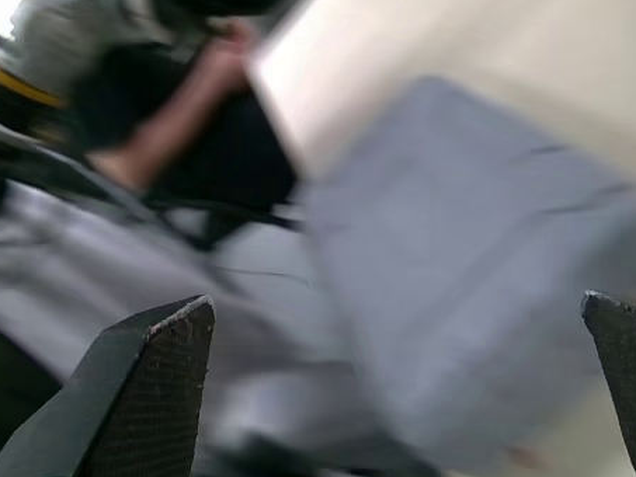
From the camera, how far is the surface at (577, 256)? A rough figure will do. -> 161 mm
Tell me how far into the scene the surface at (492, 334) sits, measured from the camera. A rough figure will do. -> 169 mm
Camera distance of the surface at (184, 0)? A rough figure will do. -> 385 mm
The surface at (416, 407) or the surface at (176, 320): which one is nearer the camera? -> the surface at (176, 320)
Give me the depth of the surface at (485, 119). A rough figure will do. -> 241 mm
